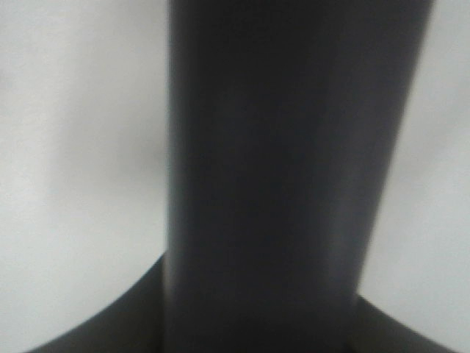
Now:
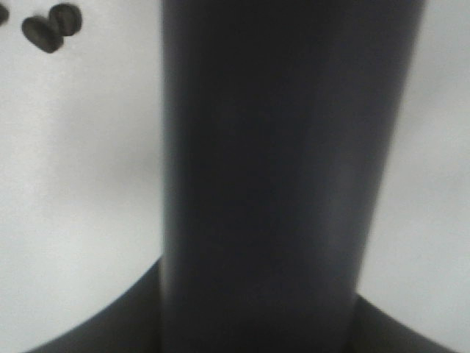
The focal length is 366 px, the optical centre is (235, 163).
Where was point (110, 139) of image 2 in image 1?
[41, 181]
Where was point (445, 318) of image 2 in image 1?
hidden
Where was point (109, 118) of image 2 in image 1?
[38, 163]
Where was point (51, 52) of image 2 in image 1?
out of view
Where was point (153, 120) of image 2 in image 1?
[80, 164]
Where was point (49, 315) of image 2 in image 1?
out of view
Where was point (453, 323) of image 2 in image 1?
hidden
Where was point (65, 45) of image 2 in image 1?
out of view
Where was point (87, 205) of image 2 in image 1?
[23, 241]
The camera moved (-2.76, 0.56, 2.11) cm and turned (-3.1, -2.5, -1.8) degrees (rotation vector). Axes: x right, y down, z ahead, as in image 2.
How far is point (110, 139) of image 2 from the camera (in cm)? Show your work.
In image 1: (41, 181)
Lens distortion: small
Without the rotation = (41, 181) rotated by (3.1, 2.5, 1.8) degrees = (61, 155)
Disparity in x = 61 − 110 = -49 px
Pixels from centre = 61 − 235 = -174 px
Depth = (focal length × move right − pixels from centre × move ahead) / disparity = (366 × (-2.76) − (-174) × 2.11) / (-49) = (-1010.16 − (-367.14)) / (-49) = -643.02 / (-49) = 13.1 cm
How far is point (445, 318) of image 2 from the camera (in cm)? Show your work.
In image 1: hidden, so can't triangulate
Depth ≈ 20.4 cm
